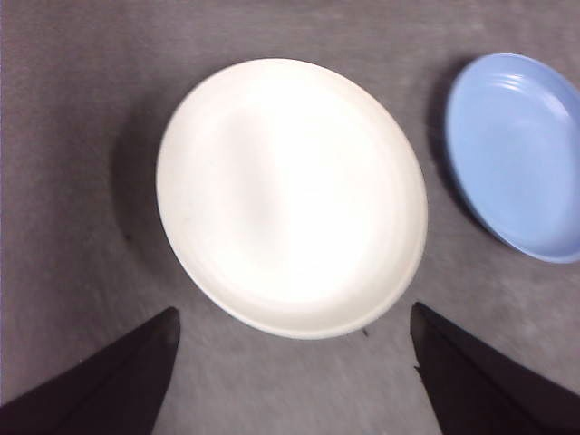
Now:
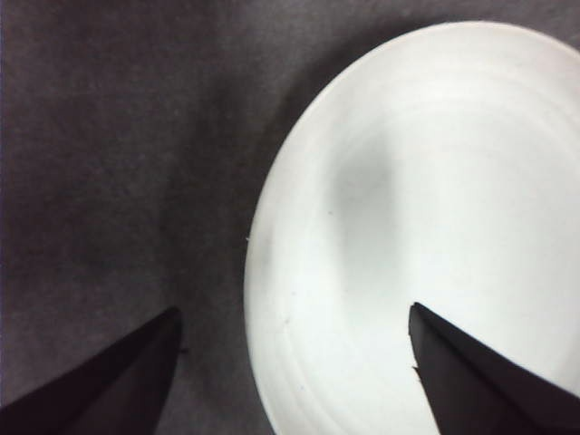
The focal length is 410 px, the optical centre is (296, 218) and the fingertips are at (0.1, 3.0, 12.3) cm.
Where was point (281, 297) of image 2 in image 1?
[182, 203]
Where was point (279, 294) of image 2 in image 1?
[182, 198]
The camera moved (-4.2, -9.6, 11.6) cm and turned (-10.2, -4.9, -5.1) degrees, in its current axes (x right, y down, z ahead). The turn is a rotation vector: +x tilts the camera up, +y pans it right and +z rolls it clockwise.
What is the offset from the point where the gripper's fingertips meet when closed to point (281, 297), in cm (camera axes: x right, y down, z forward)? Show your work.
Match in image 1: (182, 203)
Lens distortion: small
Corrected for the turn = (182, 203) rotated by (10.2, 4.9, 5.1) degrees = (222, 121)
Parallax in y = 121 - 297 = -176 px
Pixels from centre = 121 - 218 = -97 px
Depth = (focal length * move down - pixels from centre * move ahead) / parallax = (410 * (-9.6) - (-97) * 11.6) / (-176) = (-3936 - (-1125.2)) / (-176) = -2810.8 / (-176) = 16.0 cm
Right of the camera = (x - centre x) * depth / focal length = (281 - 296) * 16.0 / 410 = -0.6 cm
Down from the camera = (y - centre y) * depth / focal length = (297 - 218) * 16.0 / 410 = 3.1 cm
From the fingertips = (right, down, depth) - fingertips = (-0.6, 3.1, 16.0) - (0.1, 3.0, 12.3) = (-0.7, 0.1, 3.7) cm
Between the fingers? no
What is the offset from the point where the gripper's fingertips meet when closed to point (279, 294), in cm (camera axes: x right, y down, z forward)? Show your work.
Match in image 1: (182, 198)
Lens distortion: small
Corrected for the turn = (182, 198) rotated by (10.2, 4.9, 5.1) degrees = (222, 116)
Parallax in y = 116 - 294 = -178 px
Pixels from centre = 116 - 218 = -102 px
Depth = (focal length * move down - pixels from centre * move ahead) / parallax = (410 * (-9.6) - (-102) * 11.6) / (-178) = (-3936 - (-1183.2)) / (-178) = -2752.8 / (-178) = 15.5 cm
Right of the camera = (x - centre x) * depth / focal length = (279 - 296) * 15.5 / 410 = -0.6 cm
Down from the camera = (y - centre y) * depth / focal length = (294 - 218) * 15.5 / 410 = 2.9 cm
From the fingertips = (right, down, depth) - fingertips = (-0.6, 2.9, 15.5) - (0.1, 3.0, 12.3) = (-0.7, -0.1, 3.2) cm
Between the fingers? no
